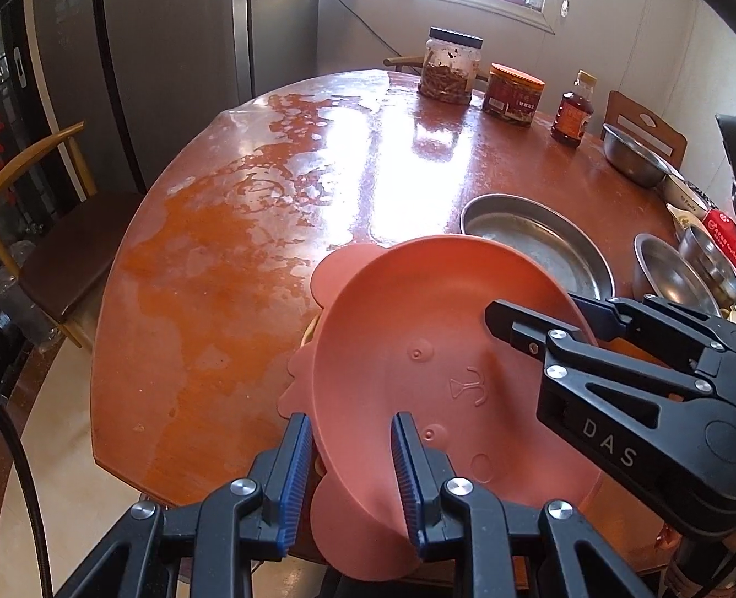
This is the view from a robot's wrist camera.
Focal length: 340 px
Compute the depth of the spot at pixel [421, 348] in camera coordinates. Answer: 0.165 m
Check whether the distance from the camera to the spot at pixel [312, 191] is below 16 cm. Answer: no
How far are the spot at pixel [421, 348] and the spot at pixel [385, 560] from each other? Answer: 0.101 m
